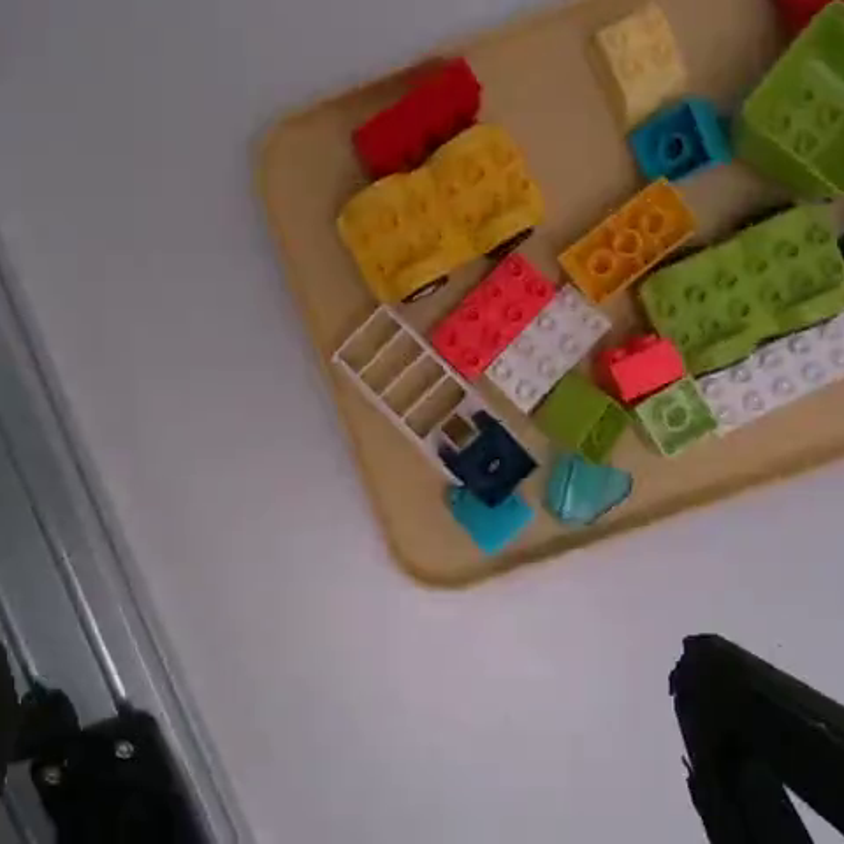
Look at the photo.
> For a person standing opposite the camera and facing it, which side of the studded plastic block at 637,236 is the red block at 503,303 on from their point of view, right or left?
Right.
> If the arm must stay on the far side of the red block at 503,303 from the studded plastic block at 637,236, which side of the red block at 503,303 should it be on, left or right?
Left.
